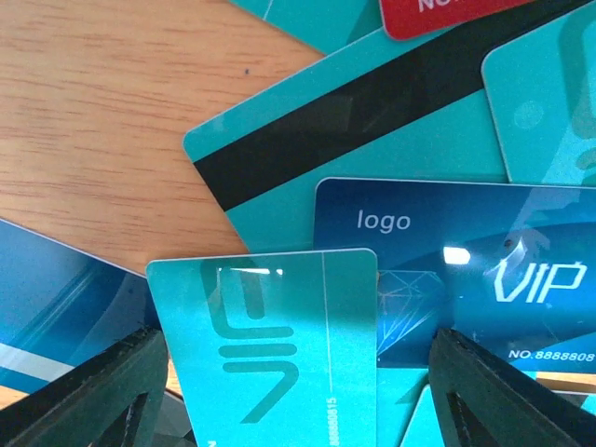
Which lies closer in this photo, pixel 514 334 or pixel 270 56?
pixel 270 56

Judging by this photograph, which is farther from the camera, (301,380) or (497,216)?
(301,380)

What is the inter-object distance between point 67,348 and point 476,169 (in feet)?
0.363

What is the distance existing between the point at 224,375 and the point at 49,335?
0.155ft

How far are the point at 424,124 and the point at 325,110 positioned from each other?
0.064 feet

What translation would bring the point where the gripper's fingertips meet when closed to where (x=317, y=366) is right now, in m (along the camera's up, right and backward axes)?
(-0.005, 0.005, -0.002)

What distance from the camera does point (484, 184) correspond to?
7.6 cm

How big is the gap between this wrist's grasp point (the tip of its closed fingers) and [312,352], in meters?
0.004

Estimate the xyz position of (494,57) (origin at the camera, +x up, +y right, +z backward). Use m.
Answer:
(0.030, 0.037, -0.066)

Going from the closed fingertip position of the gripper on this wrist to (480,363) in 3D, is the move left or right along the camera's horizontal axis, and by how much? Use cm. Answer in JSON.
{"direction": "right", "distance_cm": 3.7}

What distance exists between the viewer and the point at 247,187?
0.253 feet

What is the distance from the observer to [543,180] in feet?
0.249

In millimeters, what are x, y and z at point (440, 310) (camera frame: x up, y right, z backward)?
(-22, 36, -90)

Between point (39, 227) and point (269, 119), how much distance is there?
0.058m

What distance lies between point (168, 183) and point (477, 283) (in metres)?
0.075

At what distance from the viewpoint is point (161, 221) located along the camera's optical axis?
0.267 feet

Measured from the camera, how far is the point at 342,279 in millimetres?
86

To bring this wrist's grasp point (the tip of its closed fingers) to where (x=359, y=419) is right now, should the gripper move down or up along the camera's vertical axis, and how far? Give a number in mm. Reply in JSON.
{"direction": "down", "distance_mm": 24}

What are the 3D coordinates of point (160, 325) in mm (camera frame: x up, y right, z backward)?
(-27, -34, -93)

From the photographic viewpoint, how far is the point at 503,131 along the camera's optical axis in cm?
7.2

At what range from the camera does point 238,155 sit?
74 millimetres

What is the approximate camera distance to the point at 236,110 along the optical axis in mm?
70

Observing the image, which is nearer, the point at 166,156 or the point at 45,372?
the point at 166,156

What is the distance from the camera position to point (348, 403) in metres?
0.103

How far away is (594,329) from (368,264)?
63 mm
